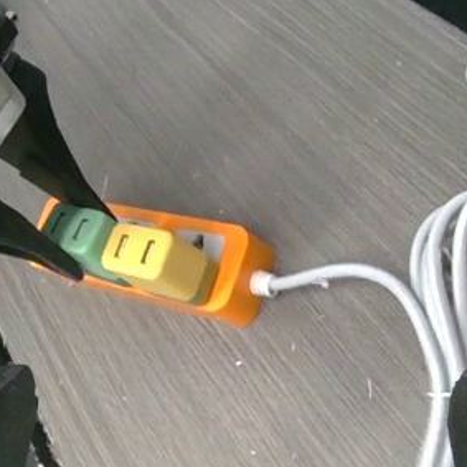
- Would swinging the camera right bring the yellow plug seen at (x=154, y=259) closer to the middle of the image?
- No
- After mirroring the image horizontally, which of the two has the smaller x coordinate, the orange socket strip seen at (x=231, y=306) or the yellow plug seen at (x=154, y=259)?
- The orange socket strip
